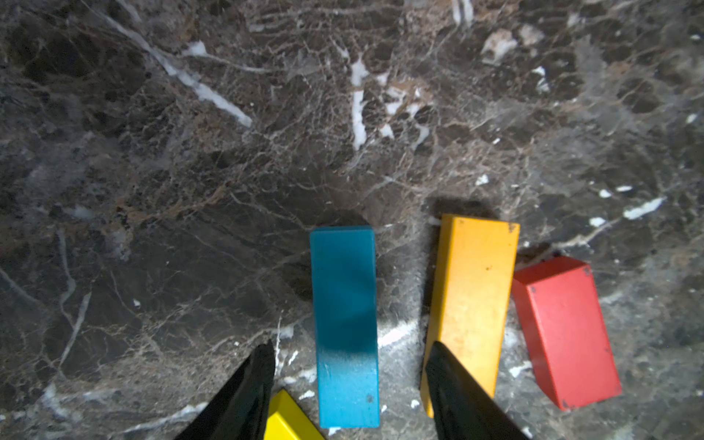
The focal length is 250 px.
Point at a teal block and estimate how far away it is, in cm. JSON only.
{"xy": [345, 305], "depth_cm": 11.4}
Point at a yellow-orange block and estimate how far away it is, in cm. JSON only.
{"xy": [472, 297], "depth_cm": 11.1}
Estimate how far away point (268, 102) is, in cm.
12.1
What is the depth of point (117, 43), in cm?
12.0
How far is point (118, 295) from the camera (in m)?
0.131
